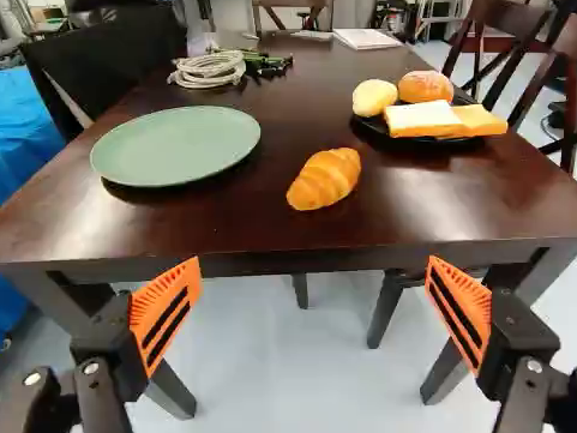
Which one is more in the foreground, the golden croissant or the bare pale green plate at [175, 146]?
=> The golden croissant
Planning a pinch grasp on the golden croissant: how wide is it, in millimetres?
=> Roughly 69 mm
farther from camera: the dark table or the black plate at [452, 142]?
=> The black plate
